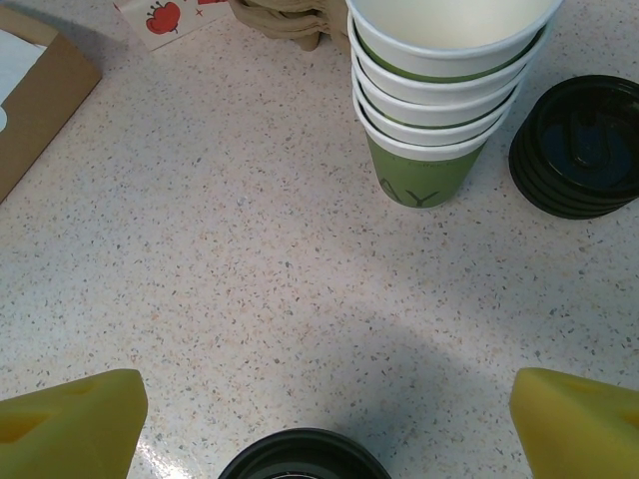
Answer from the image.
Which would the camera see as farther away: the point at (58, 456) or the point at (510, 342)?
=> The point at (510, 342)
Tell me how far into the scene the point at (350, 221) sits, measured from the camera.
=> 316 mm
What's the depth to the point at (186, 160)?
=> 362 mm
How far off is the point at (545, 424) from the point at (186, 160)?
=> 350 mm
